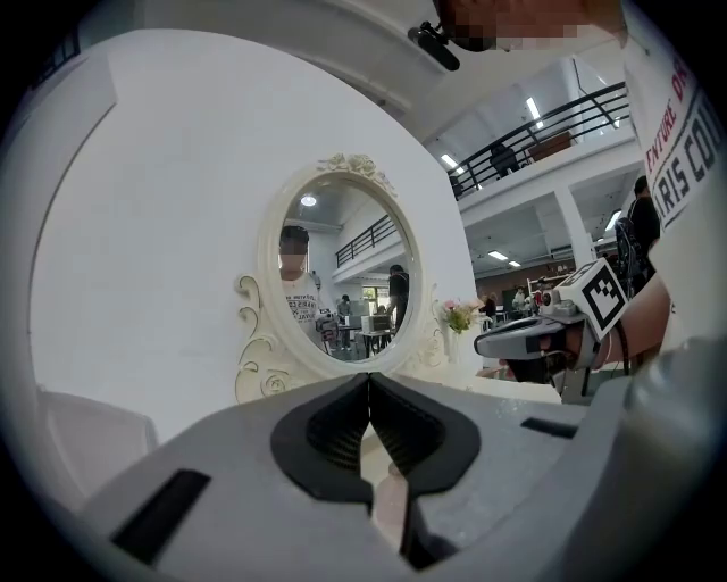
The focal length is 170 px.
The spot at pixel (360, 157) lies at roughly 50cm from the camera.
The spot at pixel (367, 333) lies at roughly 49cm from the camera.
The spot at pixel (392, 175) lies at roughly 63cm from the camera.
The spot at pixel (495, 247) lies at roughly 394cm from the camera.
